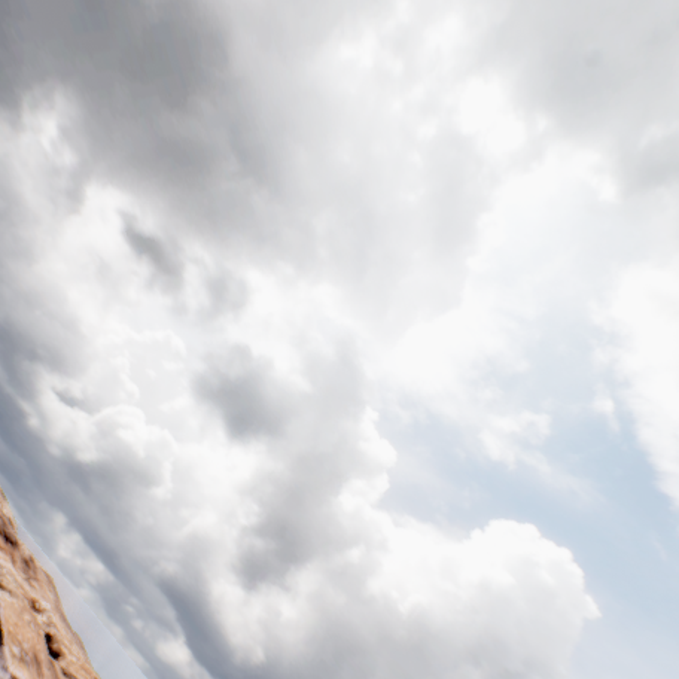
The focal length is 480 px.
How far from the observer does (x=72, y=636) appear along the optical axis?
5030 cm

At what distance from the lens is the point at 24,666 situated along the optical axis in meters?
24.9

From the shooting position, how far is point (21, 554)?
49244mm

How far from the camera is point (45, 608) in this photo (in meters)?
39.6

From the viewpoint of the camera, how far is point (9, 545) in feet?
156

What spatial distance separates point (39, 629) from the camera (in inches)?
1144

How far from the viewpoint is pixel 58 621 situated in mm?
48413

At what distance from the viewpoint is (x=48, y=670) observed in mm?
28401
